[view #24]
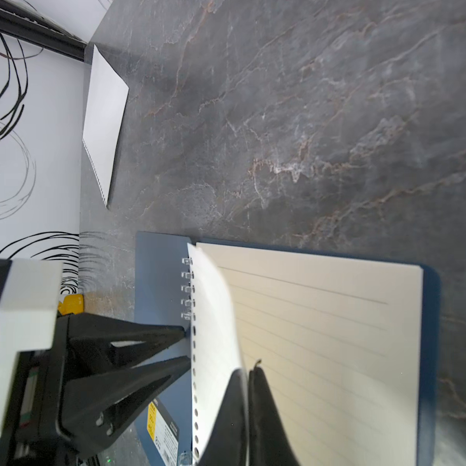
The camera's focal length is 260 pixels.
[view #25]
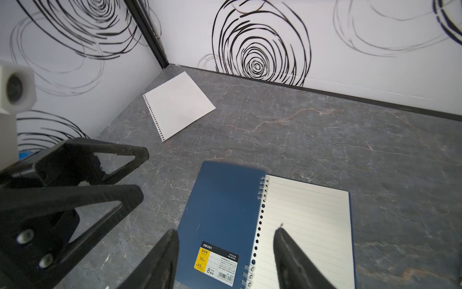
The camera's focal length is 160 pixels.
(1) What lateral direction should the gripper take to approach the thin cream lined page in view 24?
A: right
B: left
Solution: A
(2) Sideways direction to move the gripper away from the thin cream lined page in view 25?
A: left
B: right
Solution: A
